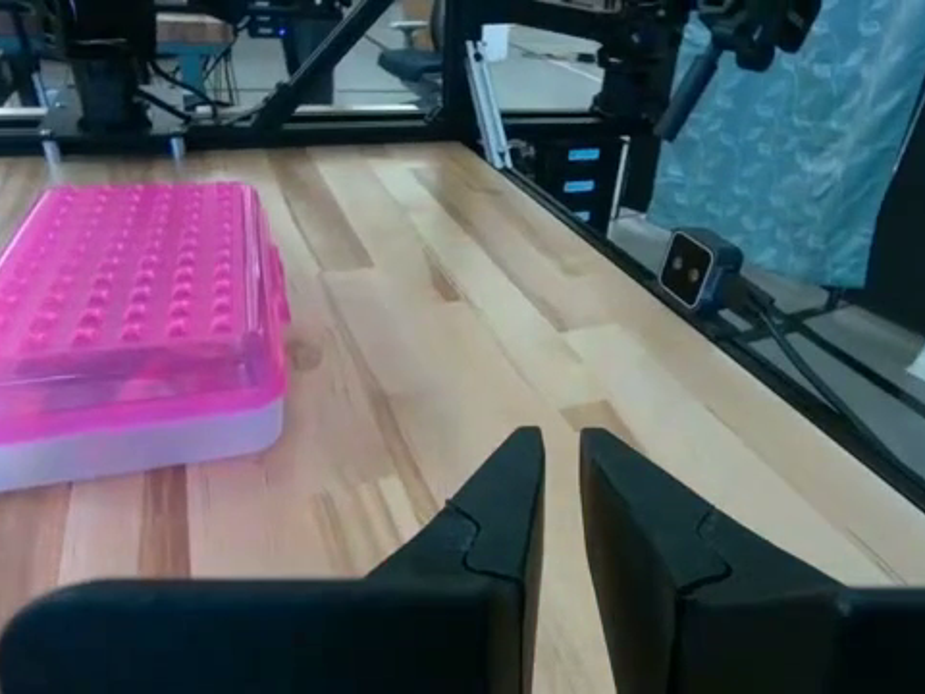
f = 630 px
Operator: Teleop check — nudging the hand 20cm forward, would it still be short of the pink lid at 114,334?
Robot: no
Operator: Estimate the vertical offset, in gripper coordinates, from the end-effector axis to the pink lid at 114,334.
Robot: down 2.3cm
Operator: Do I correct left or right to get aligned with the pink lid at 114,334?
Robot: left
